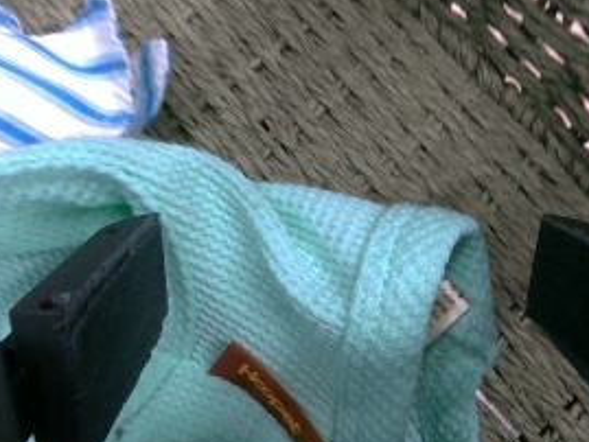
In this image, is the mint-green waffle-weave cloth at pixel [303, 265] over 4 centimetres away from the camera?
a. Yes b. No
a.
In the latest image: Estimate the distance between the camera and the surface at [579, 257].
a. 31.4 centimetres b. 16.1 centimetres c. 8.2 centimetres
c.
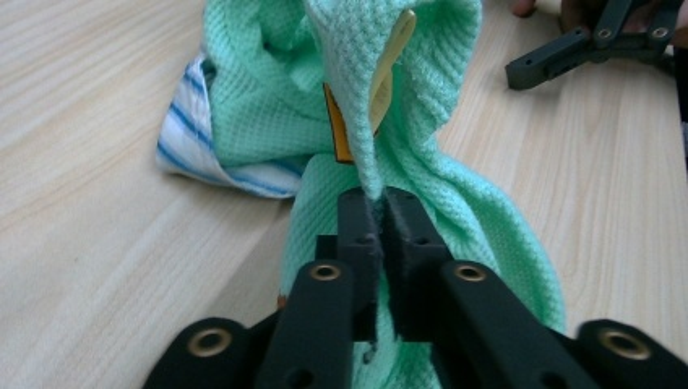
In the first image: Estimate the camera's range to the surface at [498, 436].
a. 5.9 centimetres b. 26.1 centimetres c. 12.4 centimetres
c.
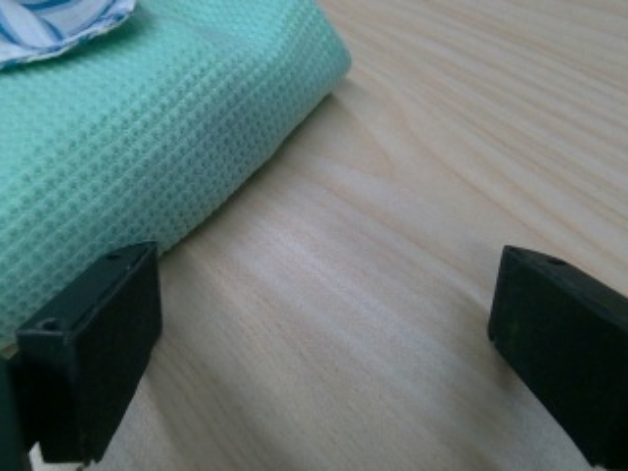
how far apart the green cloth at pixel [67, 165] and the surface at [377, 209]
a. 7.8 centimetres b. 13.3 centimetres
a.
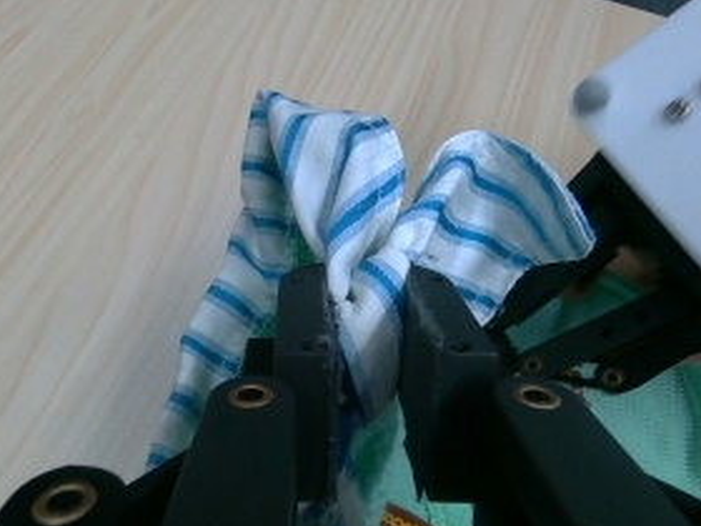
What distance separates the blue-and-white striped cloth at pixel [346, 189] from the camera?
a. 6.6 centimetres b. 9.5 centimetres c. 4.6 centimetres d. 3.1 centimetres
b.
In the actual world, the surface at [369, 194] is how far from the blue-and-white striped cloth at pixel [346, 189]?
0.4 centimetres
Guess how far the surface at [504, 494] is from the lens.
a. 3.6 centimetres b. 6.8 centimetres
b.
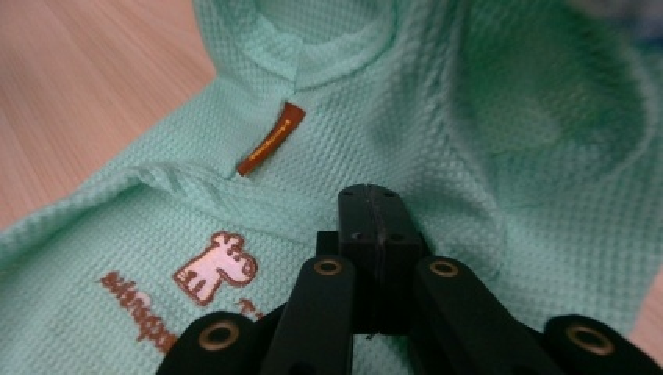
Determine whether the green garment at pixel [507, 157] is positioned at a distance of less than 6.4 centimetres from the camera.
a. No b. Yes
a.
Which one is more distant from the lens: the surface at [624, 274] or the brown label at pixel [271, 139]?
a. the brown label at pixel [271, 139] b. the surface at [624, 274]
a.
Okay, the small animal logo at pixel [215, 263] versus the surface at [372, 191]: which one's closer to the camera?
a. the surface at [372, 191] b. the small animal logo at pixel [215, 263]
a.
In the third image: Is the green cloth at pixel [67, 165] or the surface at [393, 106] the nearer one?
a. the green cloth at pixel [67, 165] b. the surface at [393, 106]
a.
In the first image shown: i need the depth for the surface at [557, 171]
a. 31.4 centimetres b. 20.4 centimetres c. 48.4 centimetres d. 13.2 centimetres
d.
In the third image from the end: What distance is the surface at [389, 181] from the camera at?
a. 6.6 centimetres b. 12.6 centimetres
b.
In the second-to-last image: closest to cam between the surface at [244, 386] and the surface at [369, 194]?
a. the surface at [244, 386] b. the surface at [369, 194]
a.
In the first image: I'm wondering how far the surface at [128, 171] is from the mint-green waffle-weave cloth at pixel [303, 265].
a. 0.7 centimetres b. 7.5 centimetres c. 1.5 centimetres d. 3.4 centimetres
d.
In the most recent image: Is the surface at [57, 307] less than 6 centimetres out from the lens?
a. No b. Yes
a.
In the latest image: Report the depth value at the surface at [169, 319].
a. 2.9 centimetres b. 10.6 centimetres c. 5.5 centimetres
b.
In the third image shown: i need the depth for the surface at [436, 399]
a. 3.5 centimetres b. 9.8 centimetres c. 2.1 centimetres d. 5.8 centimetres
b.
